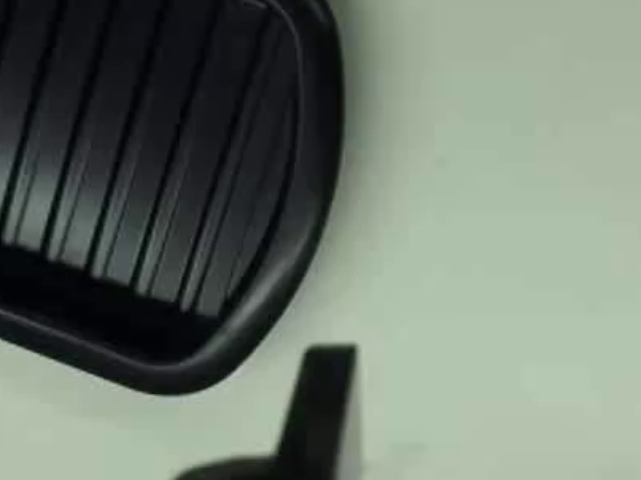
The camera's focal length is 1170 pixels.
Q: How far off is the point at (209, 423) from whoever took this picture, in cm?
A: Roughly 43 centimeters.
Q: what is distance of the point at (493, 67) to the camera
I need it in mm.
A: Maybe 388 millimeters.
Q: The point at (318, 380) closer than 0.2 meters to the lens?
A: Yes
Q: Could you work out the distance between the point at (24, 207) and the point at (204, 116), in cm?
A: The distance is about 8 centimeters.
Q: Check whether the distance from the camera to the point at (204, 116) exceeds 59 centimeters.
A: No
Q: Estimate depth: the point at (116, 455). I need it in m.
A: I'd say 0.44 meters.
